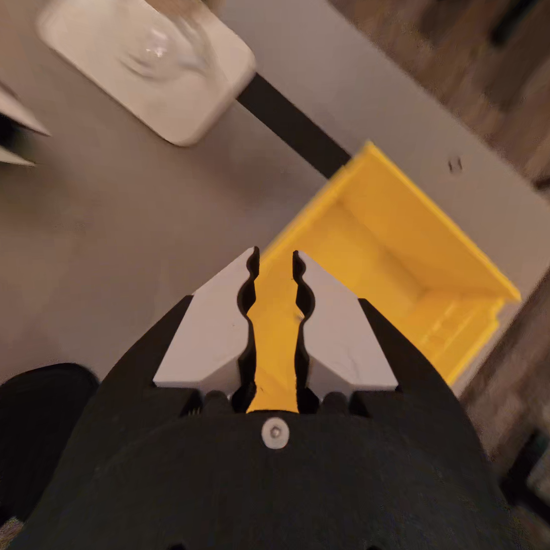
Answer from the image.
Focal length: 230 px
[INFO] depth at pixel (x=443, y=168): 33 centimetres
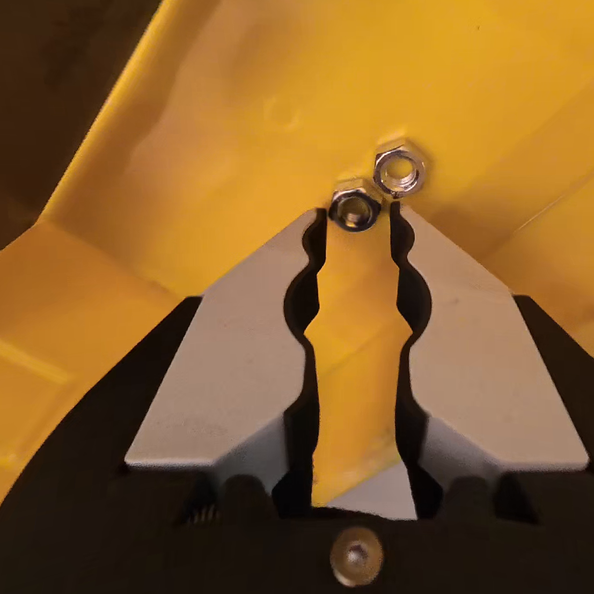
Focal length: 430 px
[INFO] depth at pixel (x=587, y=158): 12 centimetres
